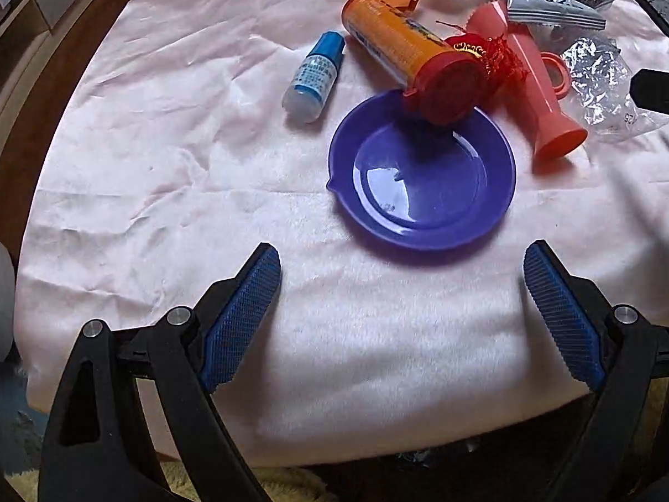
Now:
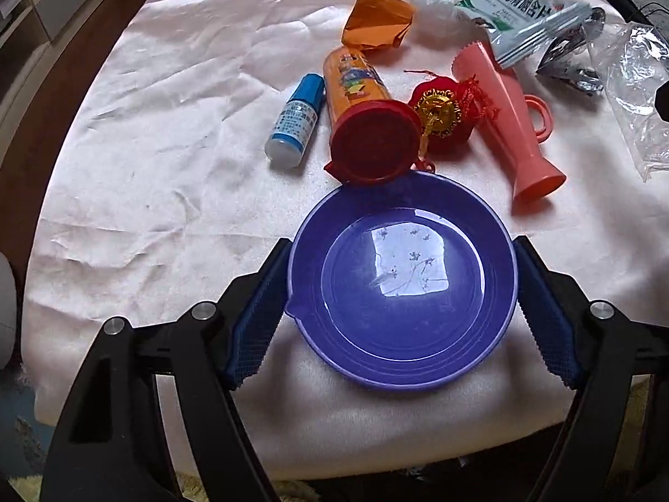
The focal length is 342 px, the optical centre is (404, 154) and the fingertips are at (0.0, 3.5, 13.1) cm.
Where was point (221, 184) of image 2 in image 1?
[231, 142]
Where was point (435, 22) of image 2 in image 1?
out of view
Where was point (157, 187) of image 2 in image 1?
[162, 148]
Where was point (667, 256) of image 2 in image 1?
out of view
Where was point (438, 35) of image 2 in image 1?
out of view
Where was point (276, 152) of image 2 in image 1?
[296, 105]
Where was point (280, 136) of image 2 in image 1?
[301, 88]
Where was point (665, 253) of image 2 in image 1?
out of view
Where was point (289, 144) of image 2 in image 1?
[311, 96]
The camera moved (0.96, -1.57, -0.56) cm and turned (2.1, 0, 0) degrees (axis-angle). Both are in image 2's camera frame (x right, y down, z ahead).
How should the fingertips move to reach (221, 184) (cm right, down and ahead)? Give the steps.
Same point in image 1: (231, 142)
Lens distortion: too large to triangulate
Estimated depth ≈ 15.4 cm
Right of the camera ≈ -9.2 cm
Down from the camera ≈ 1.5 cm
Offset = (right, down, depth) - fingertips = (-9.2, 1.5, 15.4) - (0.0, 3.5, 13.1) = (-9.2, -2.0, 2.3) cm
Would closing now pinch that exact spot? no
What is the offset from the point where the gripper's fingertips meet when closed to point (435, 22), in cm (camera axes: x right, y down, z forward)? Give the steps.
Same point in image 1: out of view, so can't triangulate
Estimated depth ≈ 21.8 cm
Right of the camera ≈ 2.1 cm
Down from the camera ≈ -8.9 cm
Offset = (right, down, depth) - fingertips = (2.1, -8.9, 21.8) - (0.0, 3.5, 13.1) = (2.1, -12.4, 8.7) cm
Would closing now pinch that exact spot? no
